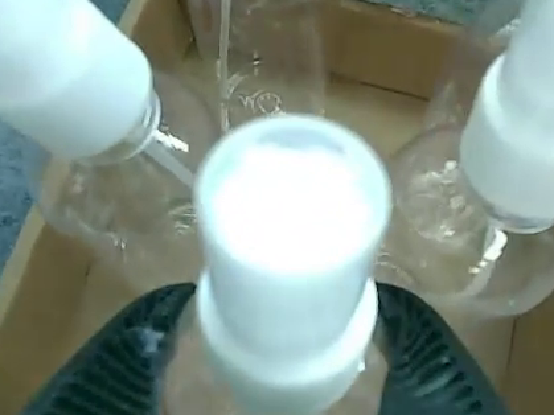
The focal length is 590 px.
**Question:** So how far away from us is the cardboard box at <9, 328> in this picture?
A) 31.2 centimetres B) 22.2 centimetres C) 15.8 centimetres D) 11.3 centimetres
**Answer:** C

**Question:** Point <12, 70> is how far from the camera?
A) 12.5 centimetres B) 19.5 centimetres C) 8.0 centimetres D) 5.2 centimetres
**Answer:** C

**Question:** How far from point <12, 70> is the cardboard box at <9, 328>?
A) 21.4 centimetres B) 102.1 centimetres C) 9.8 centimetres D) 46.7 centimetres
**Answer:** C

**Question:** How far away does point <86, 58> sit from the point where this was shot?
A) 8.6 centimetres B) 5.7 centimetres
**Answer:** A

**Question:** I need to know which is nearer the camera, point <16, 188> or point <86, 138>.
A) point <16, 188> B) point <86, 138>
**Answer:** B

**Question:** the camera and point <161, 373> more than 20 centimetres apart?
A) Yes B) No
**Answer:** B

